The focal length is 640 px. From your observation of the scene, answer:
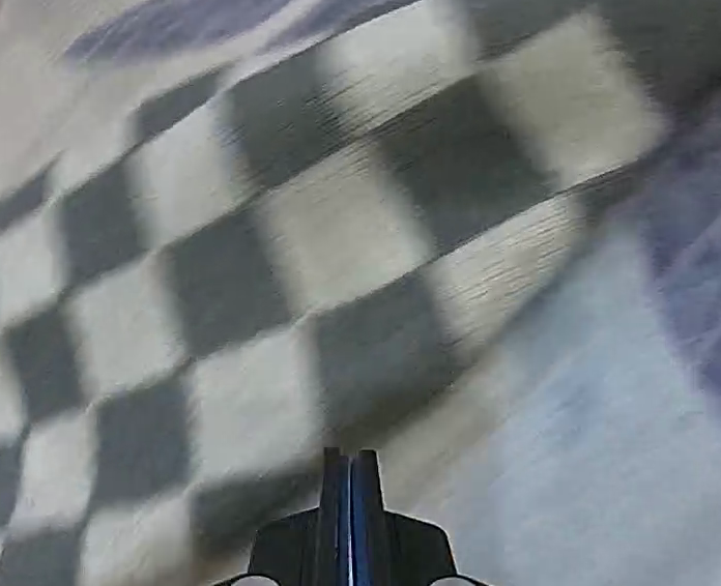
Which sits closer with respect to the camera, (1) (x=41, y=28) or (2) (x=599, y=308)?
(2) (x=599, y=308)

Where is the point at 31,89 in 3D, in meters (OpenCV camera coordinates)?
(-0.183, -0.115, 0.317)

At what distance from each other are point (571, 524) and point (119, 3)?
0.324m

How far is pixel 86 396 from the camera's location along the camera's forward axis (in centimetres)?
24.2

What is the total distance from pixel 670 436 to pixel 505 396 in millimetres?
56

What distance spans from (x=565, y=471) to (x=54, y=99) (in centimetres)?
30.0

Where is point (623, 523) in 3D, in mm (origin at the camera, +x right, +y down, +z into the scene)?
(83, 71, 181)

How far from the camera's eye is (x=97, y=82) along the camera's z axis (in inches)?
11.69

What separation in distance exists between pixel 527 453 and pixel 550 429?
0.011m

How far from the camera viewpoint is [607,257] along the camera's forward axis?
0.200m

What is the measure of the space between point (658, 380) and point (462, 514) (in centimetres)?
7.6

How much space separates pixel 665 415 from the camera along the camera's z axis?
0.604ft

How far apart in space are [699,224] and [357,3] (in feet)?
0.529

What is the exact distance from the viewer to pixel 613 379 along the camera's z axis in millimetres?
192

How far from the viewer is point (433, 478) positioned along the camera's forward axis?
0.669 ft

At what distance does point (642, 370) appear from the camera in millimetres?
189

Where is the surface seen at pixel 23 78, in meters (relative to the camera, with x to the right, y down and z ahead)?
(-0.193, -0.125, 0.321)

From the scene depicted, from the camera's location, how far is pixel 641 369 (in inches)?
7.47

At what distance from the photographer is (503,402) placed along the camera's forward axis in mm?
203

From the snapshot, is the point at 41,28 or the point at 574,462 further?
the point at 41,28
